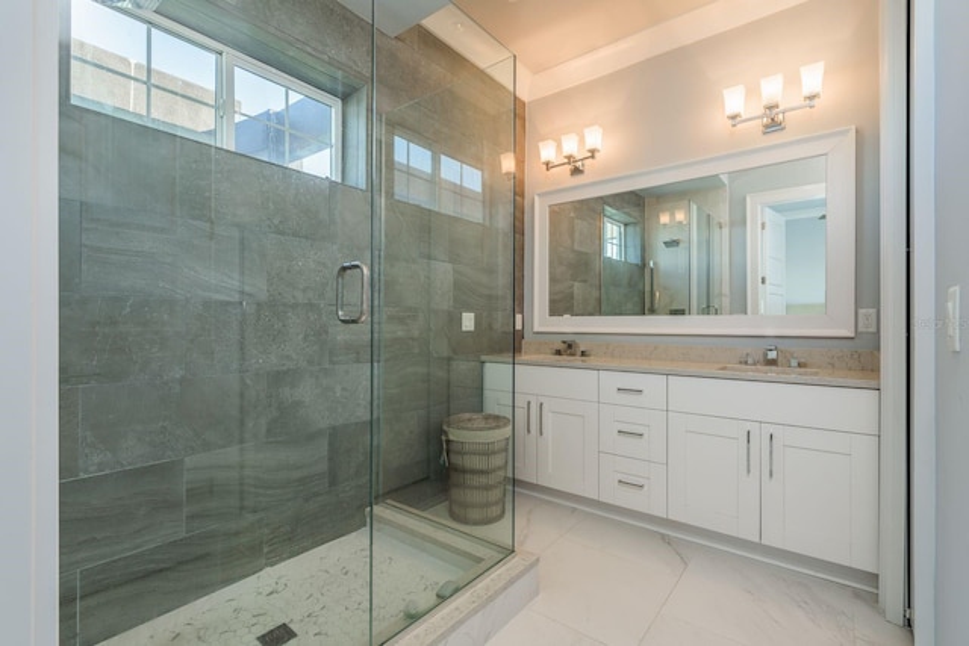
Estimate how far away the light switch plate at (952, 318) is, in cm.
75.0
